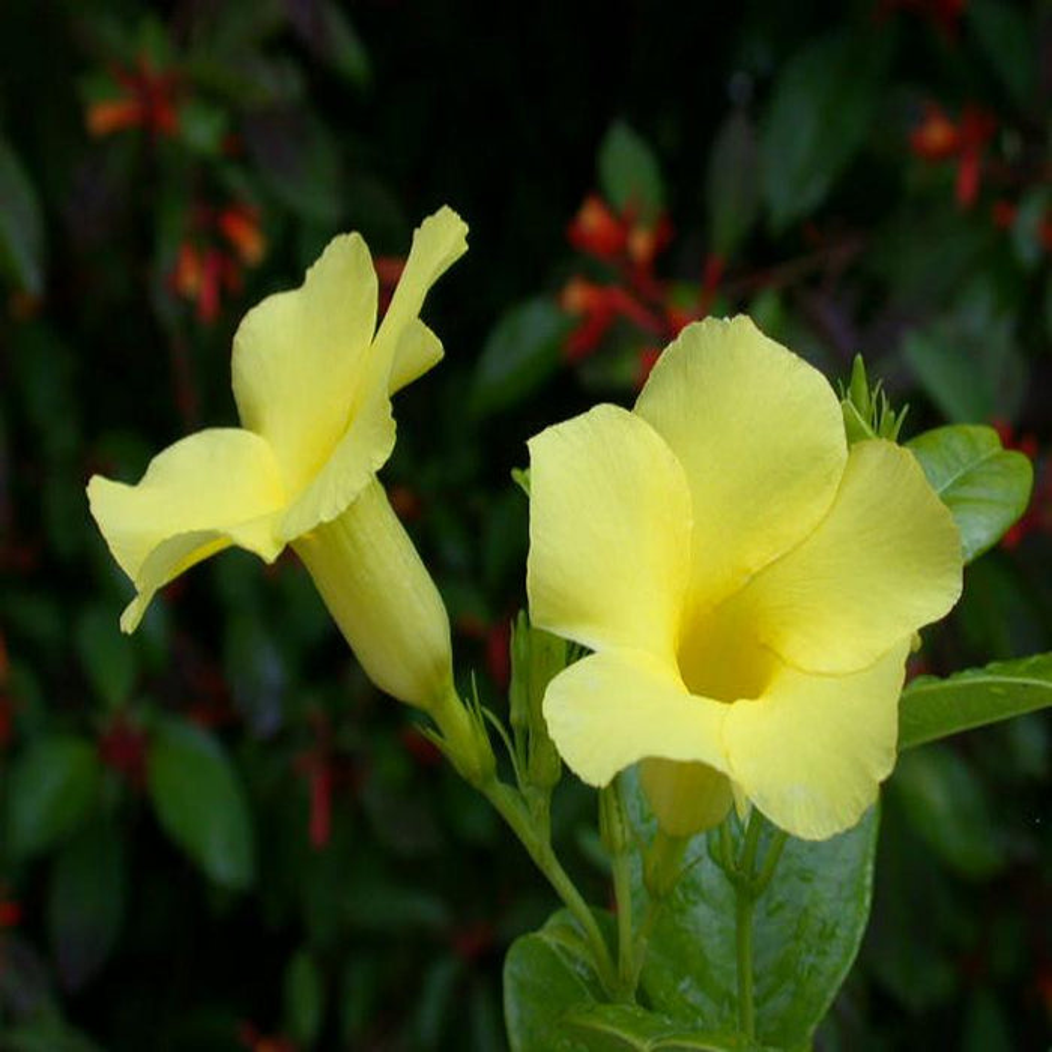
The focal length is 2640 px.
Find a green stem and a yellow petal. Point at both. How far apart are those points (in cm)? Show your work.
Green stem: at (747, 923), depth ~ 39.1 cm
Yellow petal: at (744, 444), depth ~ 35.7 cm
Difference across the image ~ 7.0 cm
Depth difference = 39.1 - 35.7 = 3.4 cm
Distance = sqrt(difference across the image**2 + depth difference**2) = sqrt(7.0**2 + 3.4**2) = 7.8 cm
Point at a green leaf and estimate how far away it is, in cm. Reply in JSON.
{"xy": [780, 935], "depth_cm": 41.8}
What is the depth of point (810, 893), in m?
0.420
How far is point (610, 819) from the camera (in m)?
0.386
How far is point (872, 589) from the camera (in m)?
0.344
